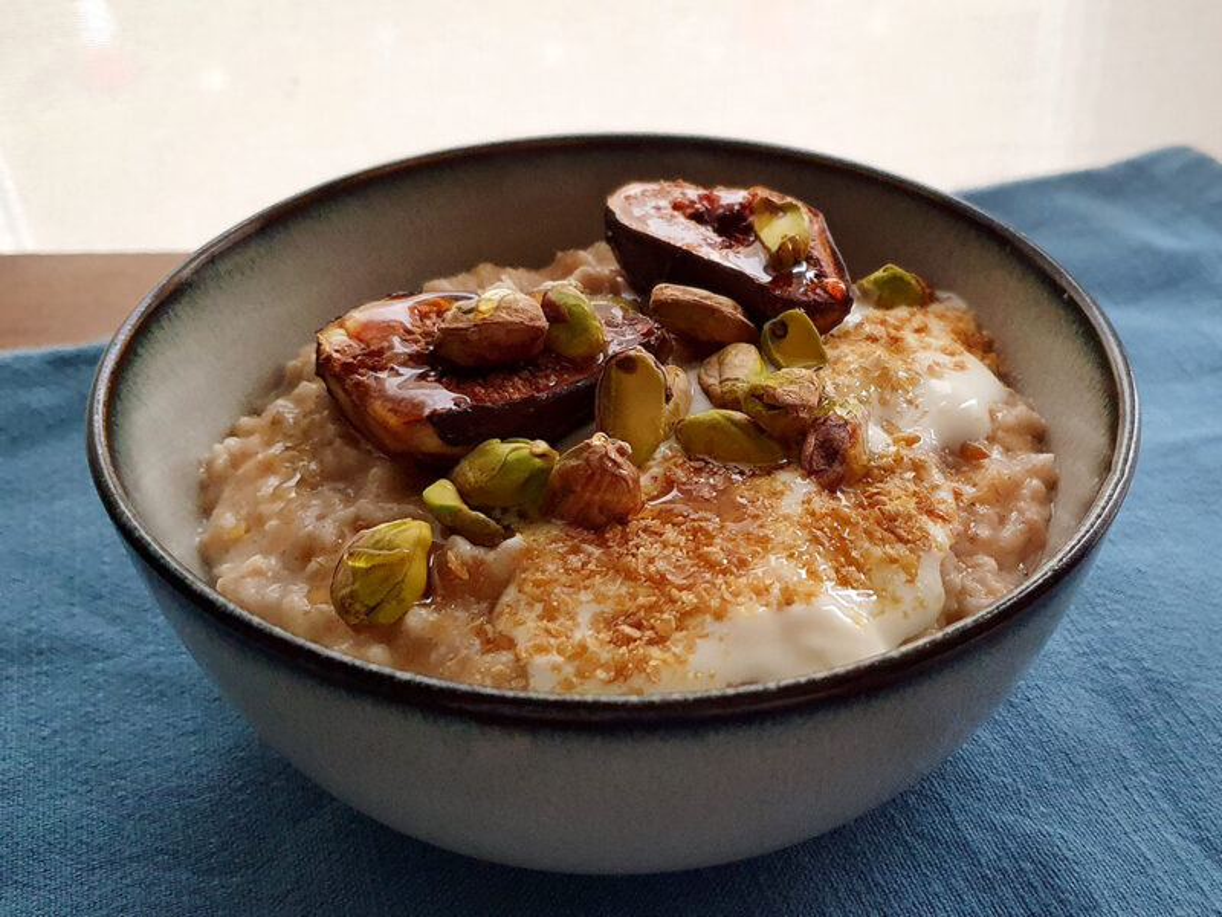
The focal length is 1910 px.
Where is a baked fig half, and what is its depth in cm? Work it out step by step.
Location: (454, 396)
Edges: (323, 378), (668, 353)
Apparent size = √((668 − 323)² + (378 − 353)²) = 346 px
Actual size ≈ 5.3 cm
Depth = focal length × actual size / apparent size = 1910 × 5.3 / 346 = 29.3 cm
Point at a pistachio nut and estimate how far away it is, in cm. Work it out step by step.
Location: (639, 402)
Edges: (636, 347), (643, 463)
Apparent size = √((643 − 636)² + (463 − 347)²) = 116 px
Actual size ≈ 1.7 cm
Depth = focal length × actual size / apparent size = 1910 × 1.7 / 116 = 28.0 cm
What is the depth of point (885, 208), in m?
0.345
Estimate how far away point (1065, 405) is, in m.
0.302
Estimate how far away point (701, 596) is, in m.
0.261
